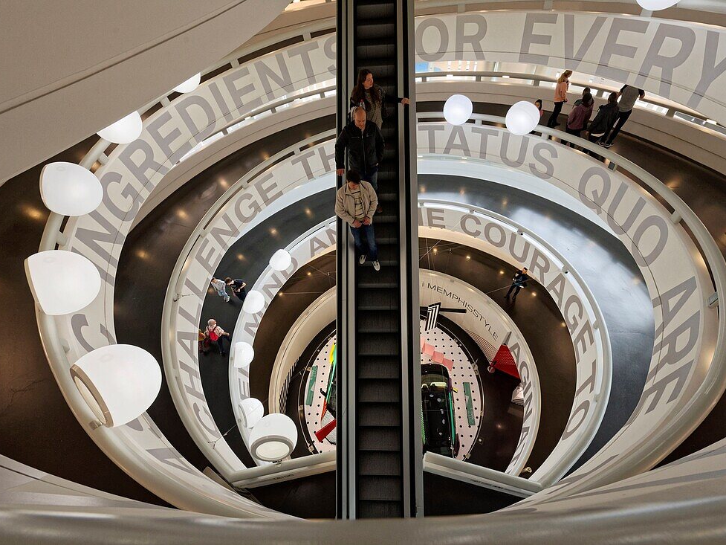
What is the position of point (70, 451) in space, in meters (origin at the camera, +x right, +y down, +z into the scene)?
(-2.44, 1.50, 3.36)

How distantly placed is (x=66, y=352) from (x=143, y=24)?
300cm

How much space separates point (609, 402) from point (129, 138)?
9.01 meters

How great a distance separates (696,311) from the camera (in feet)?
17.8

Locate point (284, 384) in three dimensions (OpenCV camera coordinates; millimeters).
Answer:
(-2660, 3806, 13408)

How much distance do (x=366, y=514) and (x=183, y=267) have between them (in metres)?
4.74

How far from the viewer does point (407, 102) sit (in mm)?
4389

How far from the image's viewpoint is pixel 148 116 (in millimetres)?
7627

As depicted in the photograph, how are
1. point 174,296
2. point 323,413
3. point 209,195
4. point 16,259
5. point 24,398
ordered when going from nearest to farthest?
1. point 24,398
2. point 16,259
3. point 174,296
4. point 209,195
5. point 323,413

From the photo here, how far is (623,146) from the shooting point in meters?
8.48

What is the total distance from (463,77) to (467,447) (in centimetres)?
1101

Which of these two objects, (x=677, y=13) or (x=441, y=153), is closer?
(x=677, y=13)

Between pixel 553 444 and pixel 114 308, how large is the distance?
31.1ft

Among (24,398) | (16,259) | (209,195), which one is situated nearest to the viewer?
(24,398)

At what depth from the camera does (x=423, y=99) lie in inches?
415

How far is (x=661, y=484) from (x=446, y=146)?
10647mm

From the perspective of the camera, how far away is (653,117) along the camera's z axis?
825 cm

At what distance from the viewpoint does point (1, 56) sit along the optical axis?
2171mm

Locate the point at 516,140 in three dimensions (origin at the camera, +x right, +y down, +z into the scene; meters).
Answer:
(3.89, -3.34, 9.78)

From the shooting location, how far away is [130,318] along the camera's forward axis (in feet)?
22.1

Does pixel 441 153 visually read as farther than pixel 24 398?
Yes

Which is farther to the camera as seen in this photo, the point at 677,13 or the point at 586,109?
the point at 586,109

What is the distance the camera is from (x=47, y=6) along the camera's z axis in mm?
2223
